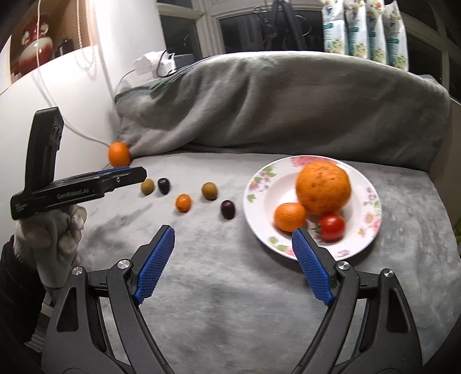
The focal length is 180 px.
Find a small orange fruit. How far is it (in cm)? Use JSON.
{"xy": [183, 203], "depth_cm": 25.1}
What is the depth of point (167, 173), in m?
0.347
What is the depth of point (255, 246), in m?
0.193
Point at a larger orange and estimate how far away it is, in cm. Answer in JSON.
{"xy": [119, 154], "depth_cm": 38.6}
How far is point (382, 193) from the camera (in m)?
0.205
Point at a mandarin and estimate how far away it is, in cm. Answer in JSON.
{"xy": [289, 217], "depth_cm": 17.9}
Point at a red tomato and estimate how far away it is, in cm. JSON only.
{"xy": [332, 227], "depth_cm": 16.0}
